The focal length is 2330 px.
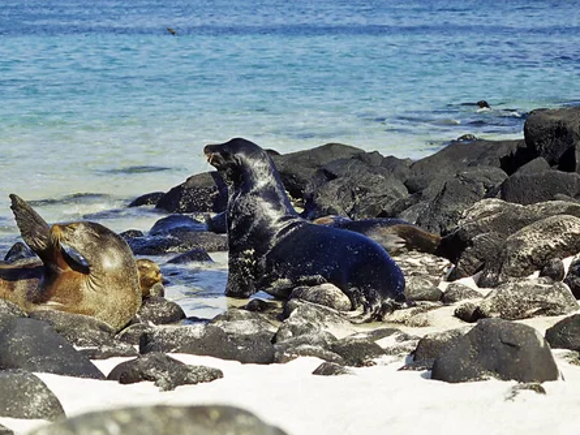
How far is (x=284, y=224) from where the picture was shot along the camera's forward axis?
1561 centimetres

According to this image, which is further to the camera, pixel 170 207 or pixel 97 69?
pixel 97 69

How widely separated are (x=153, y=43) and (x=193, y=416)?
6836cm

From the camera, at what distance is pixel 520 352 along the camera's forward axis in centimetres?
928

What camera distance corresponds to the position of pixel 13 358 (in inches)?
403

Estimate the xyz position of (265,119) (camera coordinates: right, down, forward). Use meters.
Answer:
(-0.40, -1.59, 37.55)

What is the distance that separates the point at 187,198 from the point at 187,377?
12.8 metres

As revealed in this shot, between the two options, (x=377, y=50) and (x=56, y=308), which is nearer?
(x=56, y=308)

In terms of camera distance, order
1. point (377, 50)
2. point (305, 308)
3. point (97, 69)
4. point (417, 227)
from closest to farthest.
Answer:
point (305, 308) → point (417, 227) → point (97, 69) → point (377, 50)

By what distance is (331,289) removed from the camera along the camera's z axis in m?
14.1

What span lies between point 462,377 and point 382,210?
12.0 meters

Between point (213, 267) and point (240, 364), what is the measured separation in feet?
21.1

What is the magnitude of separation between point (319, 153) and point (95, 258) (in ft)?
43.7

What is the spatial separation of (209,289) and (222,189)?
709 cm

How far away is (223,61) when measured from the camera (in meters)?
58.3

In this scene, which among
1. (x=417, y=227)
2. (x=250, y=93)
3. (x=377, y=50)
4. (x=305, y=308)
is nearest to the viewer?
(x=305, y=308)

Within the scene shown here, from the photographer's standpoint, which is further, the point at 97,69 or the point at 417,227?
the point at 97,69

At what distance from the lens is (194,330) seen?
11477mm

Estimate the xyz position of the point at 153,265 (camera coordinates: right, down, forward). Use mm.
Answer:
(-858, 298, 14600)

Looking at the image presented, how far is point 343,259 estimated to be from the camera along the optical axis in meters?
14.5

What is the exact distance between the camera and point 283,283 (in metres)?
15.0

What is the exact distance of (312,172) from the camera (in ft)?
80.5

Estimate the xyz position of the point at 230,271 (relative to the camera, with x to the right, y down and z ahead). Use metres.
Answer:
(-0.40, 0.36, 15.58)
